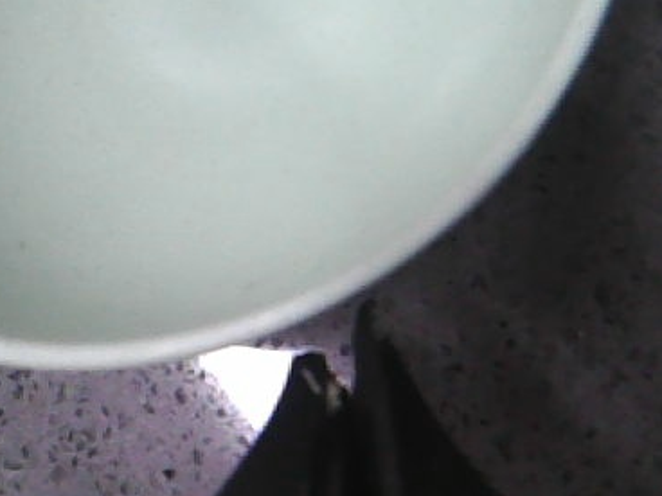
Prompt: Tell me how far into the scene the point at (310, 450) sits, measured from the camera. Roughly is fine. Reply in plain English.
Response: The camera is separated from the point at (310, 450) by 9 centimetres.

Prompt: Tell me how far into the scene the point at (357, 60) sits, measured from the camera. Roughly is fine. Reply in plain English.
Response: The camera is separated from the point at (357, 60) by 15 centimetres.

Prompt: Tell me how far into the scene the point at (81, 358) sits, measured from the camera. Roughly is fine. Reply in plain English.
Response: The camera is separated from the point at (81, 358) by 10 centimetres.

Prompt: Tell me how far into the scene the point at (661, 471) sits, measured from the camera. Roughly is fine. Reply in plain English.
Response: The camera is separated from the point at (661, 471) by 14 centimetres.

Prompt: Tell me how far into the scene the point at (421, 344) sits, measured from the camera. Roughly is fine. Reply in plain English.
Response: The camera is separated from the point at (421, 344) by 15 centimetres.

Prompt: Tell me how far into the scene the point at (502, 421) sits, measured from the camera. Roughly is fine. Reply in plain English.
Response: The camera is separated from the point at (502, 421) by 15 centimetres.

